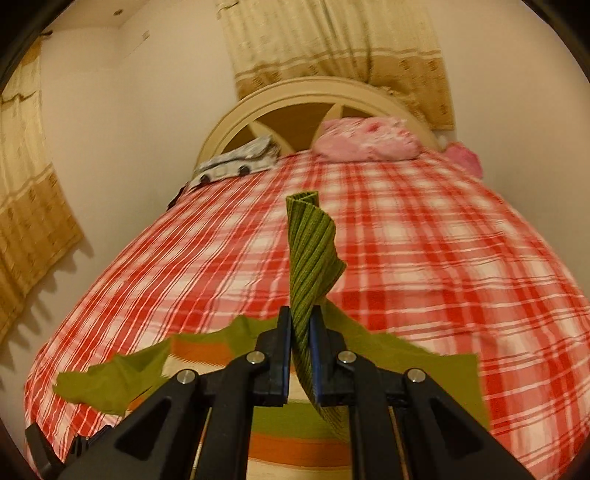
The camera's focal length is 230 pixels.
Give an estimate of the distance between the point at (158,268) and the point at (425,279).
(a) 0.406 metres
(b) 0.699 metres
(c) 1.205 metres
b
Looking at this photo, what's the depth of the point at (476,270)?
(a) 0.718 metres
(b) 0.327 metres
b
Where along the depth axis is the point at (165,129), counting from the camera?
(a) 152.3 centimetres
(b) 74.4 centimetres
a
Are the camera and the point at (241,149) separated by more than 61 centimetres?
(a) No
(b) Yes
b
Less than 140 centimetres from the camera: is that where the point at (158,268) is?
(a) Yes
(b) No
a
